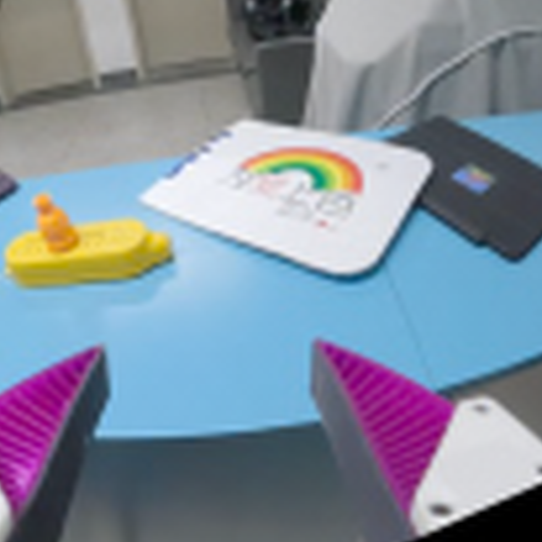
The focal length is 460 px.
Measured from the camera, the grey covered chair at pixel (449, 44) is 74.0 cm away.
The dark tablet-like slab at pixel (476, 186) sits 48.1 cm from the camera.
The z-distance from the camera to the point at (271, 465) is 76.7 cm.
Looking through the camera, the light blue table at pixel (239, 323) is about 38.4 cm away.
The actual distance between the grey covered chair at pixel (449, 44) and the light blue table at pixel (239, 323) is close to 68.0 cm.
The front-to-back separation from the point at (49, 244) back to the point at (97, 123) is 238.3 cm.
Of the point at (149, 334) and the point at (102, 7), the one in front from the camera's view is the point at (149, 334).
